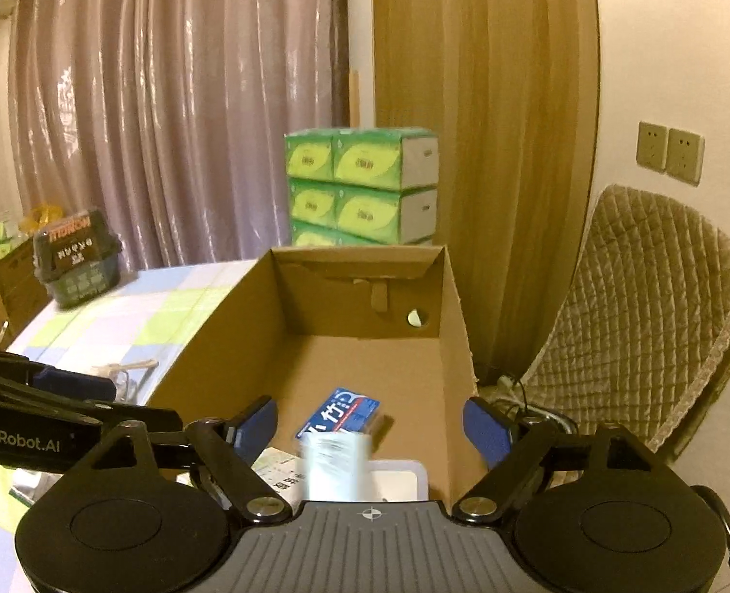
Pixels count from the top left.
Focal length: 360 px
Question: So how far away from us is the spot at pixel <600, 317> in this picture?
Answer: ~60.3 cm

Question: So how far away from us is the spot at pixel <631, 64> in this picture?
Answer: ~45.2 cm

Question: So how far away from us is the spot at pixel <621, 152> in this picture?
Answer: ~55.3 cm

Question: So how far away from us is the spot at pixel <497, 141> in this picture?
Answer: ~62.3 cm

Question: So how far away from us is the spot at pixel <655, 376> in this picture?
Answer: ~44.9 cm

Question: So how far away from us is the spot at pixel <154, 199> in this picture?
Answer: ~133.7 cm

